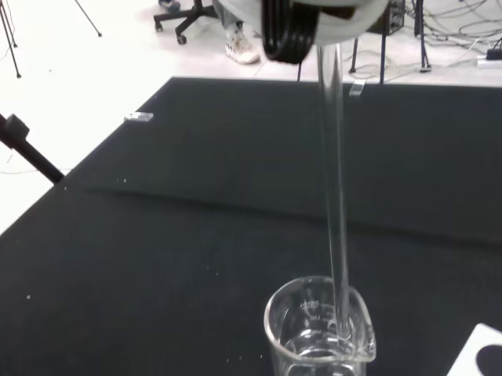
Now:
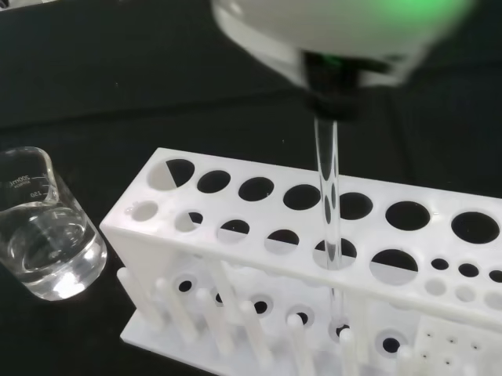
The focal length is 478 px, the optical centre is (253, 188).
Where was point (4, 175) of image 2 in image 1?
[302, 295]
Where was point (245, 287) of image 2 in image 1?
out of view
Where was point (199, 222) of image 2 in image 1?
out of view
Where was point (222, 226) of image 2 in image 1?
out of view
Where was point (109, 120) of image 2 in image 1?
[351, 228]
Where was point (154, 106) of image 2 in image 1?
[400, 227]
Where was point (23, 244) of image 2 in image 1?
out of view
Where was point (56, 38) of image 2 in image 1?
[289, 123]
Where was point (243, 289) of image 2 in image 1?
out of view
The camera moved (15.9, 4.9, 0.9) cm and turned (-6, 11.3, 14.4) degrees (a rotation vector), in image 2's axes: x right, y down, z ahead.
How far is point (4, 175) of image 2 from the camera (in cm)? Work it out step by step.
In image 1: (302, 295)
Lens distortion: small
With the camera's turn undone = (302, 295) rotated by (6, -11.3, -14.4) degrees = (227, 240)
Disparity in x = 227 - 4 = 223 px
Pixels from centre = 227 - 253 = -26 px
Depth = (focal length × move right - pixels from centre × move ahead) / disparity = (478 × 15.9 - (-26) × 0.9) / 223 = (7600.2 - (-23.4)) / 223 = 7623.6 / 223 = 34.2 cm
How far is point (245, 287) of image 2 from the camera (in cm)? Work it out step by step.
In image 1: out of view, so can't triangulate
Estimated depth ≈ 33.6 cm
